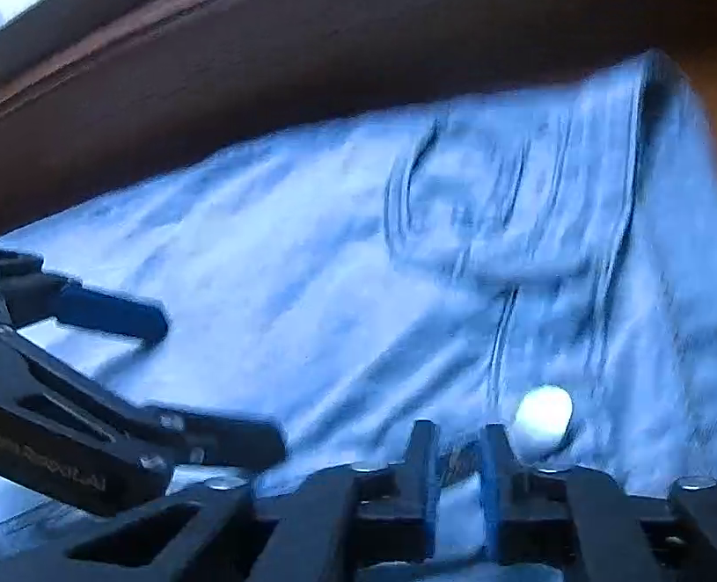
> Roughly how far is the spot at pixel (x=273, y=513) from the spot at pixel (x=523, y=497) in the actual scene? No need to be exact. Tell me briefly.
Estimated: 4 centimeters.
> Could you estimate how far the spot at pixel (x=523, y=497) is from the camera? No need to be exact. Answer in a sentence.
The depth is 10 centimeters.
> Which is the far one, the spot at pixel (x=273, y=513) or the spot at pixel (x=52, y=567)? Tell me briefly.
Probably the spot at pixel (x=273, y=513).
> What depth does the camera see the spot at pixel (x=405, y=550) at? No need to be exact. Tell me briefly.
Roughly 9 centimeters.
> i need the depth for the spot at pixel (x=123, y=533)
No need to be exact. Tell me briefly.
Around 8 centimeters.
